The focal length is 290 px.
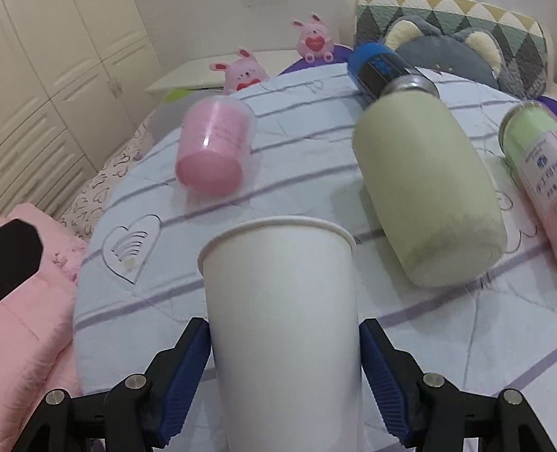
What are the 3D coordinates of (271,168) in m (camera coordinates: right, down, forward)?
(-0.006, -0.049, 0.246)

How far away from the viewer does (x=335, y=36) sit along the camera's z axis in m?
0.913

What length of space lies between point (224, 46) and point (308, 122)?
4.780ft

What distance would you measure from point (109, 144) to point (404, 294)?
194.5cm

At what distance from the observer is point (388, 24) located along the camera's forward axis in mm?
743

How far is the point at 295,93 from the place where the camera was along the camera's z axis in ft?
1.102

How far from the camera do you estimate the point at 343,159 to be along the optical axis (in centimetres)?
23.7

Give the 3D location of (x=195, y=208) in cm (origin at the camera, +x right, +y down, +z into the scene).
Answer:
(-6.7, -1.5, 23.2)

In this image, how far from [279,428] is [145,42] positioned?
2.126 m

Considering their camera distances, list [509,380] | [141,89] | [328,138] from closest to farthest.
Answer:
[509,380]
[328,138]
[141,89]

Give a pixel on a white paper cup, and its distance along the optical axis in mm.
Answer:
(282,343), 90 mm

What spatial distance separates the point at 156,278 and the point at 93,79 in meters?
1.800

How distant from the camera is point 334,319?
0.316 ft

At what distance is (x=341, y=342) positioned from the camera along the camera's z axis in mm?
94

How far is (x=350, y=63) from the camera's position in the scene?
284mm

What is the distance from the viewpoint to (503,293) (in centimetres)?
13.4

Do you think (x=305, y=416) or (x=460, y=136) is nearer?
(x=305, y=416)

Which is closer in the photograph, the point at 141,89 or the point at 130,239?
the point at 130,239
